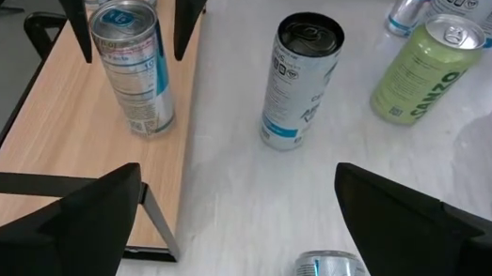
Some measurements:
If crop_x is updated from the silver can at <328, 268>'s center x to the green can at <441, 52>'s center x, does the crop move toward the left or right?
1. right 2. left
1
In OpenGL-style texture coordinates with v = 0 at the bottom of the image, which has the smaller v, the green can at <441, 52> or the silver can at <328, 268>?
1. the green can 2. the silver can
2
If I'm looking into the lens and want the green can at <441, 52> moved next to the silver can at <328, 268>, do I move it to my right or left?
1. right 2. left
1
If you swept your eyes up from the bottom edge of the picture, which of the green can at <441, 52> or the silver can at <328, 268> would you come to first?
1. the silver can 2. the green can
1
